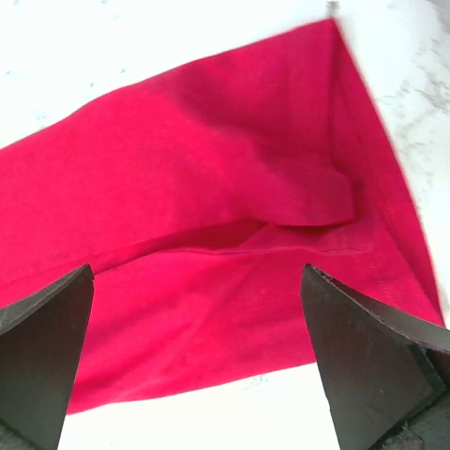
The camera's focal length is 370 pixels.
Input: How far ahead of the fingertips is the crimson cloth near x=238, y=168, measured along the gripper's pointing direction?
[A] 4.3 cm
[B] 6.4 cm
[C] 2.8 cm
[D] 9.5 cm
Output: D
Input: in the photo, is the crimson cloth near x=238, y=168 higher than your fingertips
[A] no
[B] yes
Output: B
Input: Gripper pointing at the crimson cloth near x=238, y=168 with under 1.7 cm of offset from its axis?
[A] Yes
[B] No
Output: B
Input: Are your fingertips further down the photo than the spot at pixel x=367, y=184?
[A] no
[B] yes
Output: B
